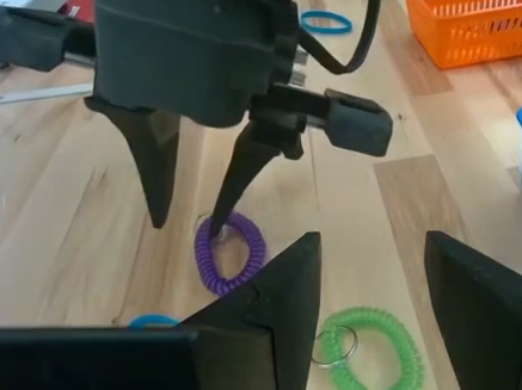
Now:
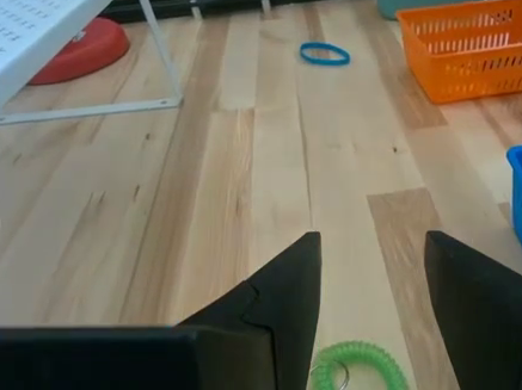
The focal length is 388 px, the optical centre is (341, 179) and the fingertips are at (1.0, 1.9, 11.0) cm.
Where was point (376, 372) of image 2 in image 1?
[384, 336]
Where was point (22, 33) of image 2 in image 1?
out of view
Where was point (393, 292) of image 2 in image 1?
[400, 259]
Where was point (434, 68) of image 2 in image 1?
[439, 32]
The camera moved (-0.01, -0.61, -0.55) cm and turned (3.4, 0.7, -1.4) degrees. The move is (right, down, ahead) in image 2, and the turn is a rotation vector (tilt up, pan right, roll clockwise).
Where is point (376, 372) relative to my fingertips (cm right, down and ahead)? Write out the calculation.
Same point in image 1: (384, 336)
Lens distortion: small
With the camera's turn undone = (384, 336) rotated by (-3.4, -0.7, 1.4) degrees = (376, 364)
Shift in y = 364 − 372 = -8 px, too small to triangulate
Estimated depth ≈ 19.8 cm
Right of the camera ≈ 1.8 cm
Down from the camera ≈ 10.0 cm
Offset = (right, down, depth) − fingertips = (1.8, 10.0, 19.8) − (1.0, 1.9, 11.0) = (0.8, 8.1, 8.8) cm
Would the fingertips close on that exact spot? no
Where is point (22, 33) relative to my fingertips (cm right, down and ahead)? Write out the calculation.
Same point in image 1: out of view, so can't triangulate
Estimated depth ≈ 20.2 cm
Right of the camera ≈ -16.9 cm
Down from the camera ≈ -7.7 cm
Offset = (right, down, depth) − fingertips = (-16.9, -7.7, 20.2) − (1.0, 1.9, 11.0) = (-17.9, -9.6, 9.2) cm
Would the fingertips close on that exact spot? no
